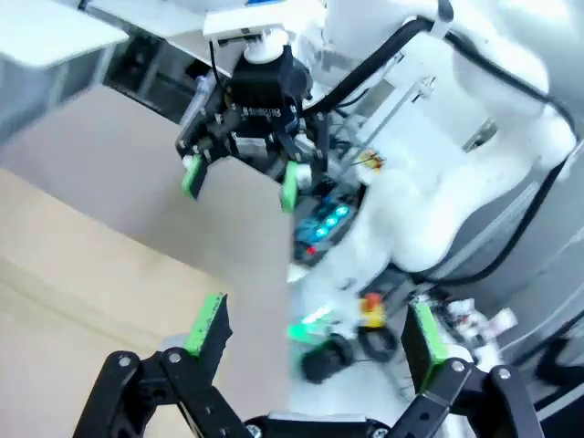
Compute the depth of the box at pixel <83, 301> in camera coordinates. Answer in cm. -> Roughly 25.3 centimeters from the viewpoint.
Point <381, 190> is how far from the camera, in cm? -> That's 65.9 centimeters.
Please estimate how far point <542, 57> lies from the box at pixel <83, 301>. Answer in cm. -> Around 370.4 centimeters, point to point.
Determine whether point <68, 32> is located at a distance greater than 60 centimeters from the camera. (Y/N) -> Y
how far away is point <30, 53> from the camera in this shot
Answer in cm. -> Looks like 60.2 centimeters.
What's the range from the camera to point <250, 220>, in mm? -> Depth: 678 millimeters.
